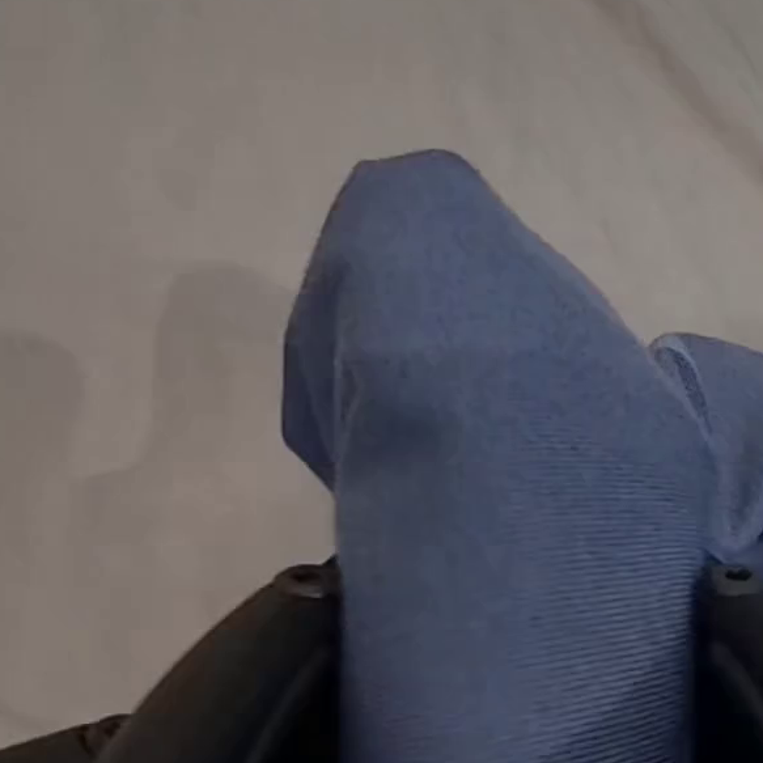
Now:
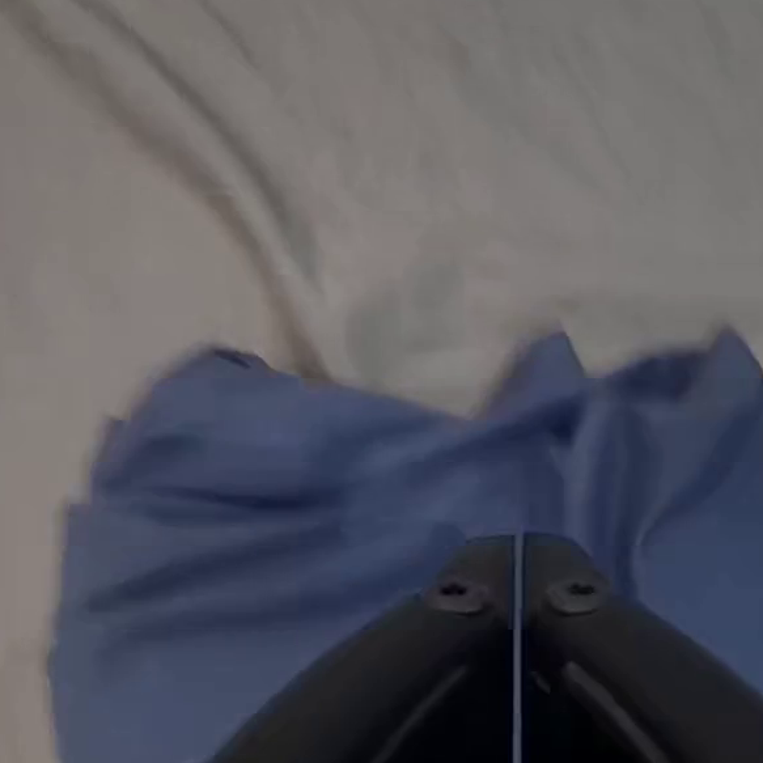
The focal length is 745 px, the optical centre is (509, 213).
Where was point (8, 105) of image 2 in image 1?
[503, 13]
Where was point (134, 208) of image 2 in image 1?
[668, 179]
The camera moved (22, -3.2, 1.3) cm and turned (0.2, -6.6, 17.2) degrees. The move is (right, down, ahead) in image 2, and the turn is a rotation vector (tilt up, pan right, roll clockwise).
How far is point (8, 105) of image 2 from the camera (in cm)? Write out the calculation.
Match in image 1: (503, 13)
Lens distortion: too large to triangulate
Depth by eye ≈ 26.9 cm
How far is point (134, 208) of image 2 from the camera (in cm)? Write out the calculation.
Match in image 1: (668, 179)
Lens distortion: too large to triangulate
Depth by eye ≈ 25.1 cm
